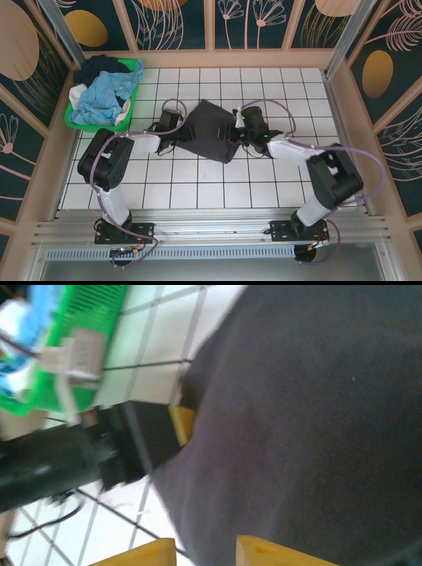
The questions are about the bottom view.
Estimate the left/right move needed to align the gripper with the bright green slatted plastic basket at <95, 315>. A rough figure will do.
left: 16 cm
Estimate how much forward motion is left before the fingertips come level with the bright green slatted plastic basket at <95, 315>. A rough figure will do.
40 cm
